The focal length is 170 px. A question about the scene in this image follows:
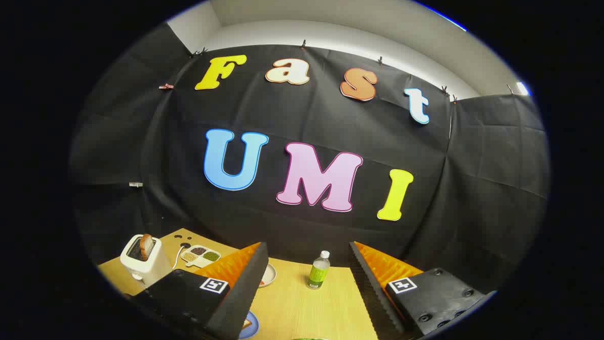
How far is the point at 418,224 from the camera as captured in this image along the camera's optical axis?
2.463 feet

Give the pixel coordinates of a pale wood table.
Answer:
[307,305]

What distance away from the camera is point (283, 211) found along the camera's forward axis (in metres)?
0.74

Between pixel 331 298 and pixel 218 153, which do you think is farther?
pixel 218 153

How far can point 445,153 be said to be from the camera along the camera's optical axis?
0.74 m

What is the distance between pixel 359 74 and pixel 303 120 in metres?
0.46

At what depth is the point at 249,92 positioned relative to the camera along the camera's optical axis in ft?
2.44

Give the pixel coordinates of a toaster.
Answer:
[147, 265]

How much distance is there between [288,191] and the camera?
2.430ft

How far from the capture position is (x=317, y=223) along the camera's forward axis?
2.433 feet

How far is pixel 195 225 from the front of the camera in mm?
763

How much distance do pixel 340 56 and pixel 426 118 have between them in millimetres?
656

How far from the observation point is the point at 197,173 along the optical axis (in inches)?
29.62

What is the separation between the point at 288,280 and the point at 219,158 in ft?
2.31

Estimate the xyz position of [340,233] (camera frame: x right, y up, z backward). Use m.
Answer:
(0.186, -0.351, -0.742)

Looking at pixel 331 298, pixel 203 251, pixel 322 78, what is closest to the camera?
pixel 331 298

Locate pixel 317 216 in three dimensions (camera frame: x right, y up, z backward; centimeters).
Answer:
(7.2, -24.5, -74.1)

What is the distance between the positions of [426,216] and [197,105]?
154.3cm
